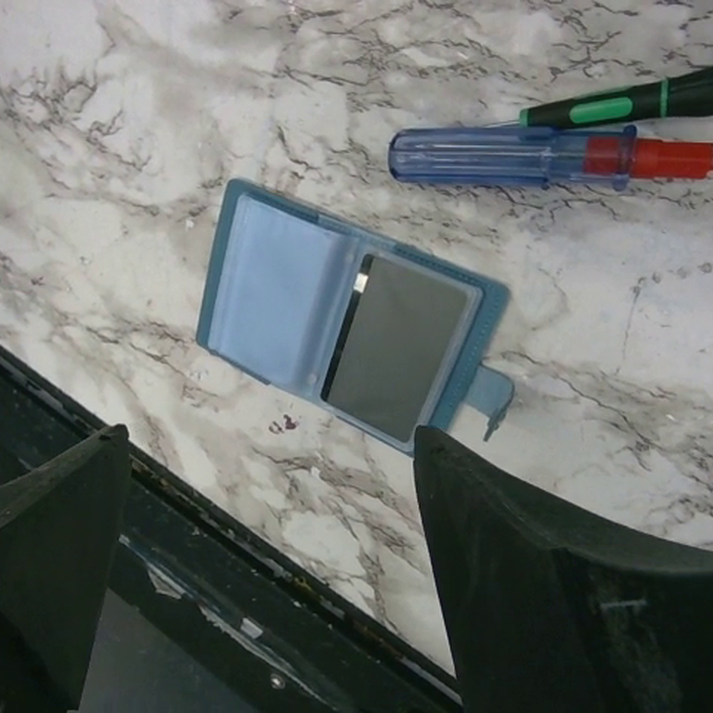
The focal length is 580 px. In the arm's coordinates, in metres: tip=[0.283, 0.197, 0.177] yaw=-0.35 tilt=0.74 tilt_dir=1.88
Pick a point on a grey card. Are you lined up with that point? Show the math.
Grey card: at (400, 346)
Spot straight below the gripper: (438, 315)
Gap right in the image ~ -0.018 m
Gap up in the image ~ -0.018 m
Image right, in the arm's axes = (cos(yaw), sin(yaw)) = (cos(-0.35), sin(-0.35)) = (0.939, -0.343)
Image up, in the arm's axes = (-sin(yaw), cos(yaw)) = (0.343, 0.939)
Move = gap right * image right + gap up * image up = -0.018 * (0.939, -0.343) + (-0.018) * (0.343, 0.939) = (-0.023, -0.011) m
New position = tip + move = (0.283, 0.197) + (-0.023, -0.011) = (0.260, 0.186) m
Length of the move = sqrt((-0.023)**2 + (-0.011)**2) = 0.025 m
Lined up (within 0.02 m)? 0.025 >= 0.02, so no
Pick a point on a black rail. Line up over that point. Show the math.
Black rail: at (202, 554)
Spot straight below the gripper: (438, 315)
Gap right in the image ~ -0.170 m
Gap up in the image ~ -0.203 m
Image right, in the arm's axes = (cos(yaw), sin(yaw)) = (cos(-0.35), sin(-0.35)) = (0.939, -0.343)
Image up, in the arm's axes = (-sin(yaw), cos(yaw)) = (0.343, 0.939)
Move = gap right * image right + gap up * image up = -0.170 * (0.939, -0.343) + (-0.203) * (0.343, 0.939) = (-0.229, -0.132) m
New position = tip + move = (0.283, 0.197) + (-0.229, -0.132) = (0.054, 0.065) m
Length of the move = sqrt((-0.229)**2 + (-0.132)**2) = 0.264 m
Lined up already (within 0.02 m)? 0.264 >= 0.02, so no
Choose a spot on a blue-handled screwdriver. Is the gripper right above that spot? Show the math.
Blue-handled screwdriver: at (511, 153)
Spot straight below the gripper: (438, 315)
Gap right in the image ~ 0.028 m
Gap up in the image ~ 0.071 m
Image right, in the arm's axes = (cos(yaw), sin(yaw)) = (cos(-0.35), sin(-0.35)) = (0.939, -0.343)
Image up, in the arm's axes = (-sin(yaw), cos(yaw)) = (0.343, 0.939)
Move = gap right * image right + gap up * image up = 0.028 * (0.939, -0.343) + 0.071 * (0.343, 0.939) = (0.051, 0.057) m
New position = tip + move = (0.283, 0.197) + (0.051, 0.057) = (0.334, 0.254) m
Length of the move = sqrt(0.051**2 + 0.057**2) = 0.076 m
Lined up (within 0.02 m)? 0.076 >= 0.02, so no
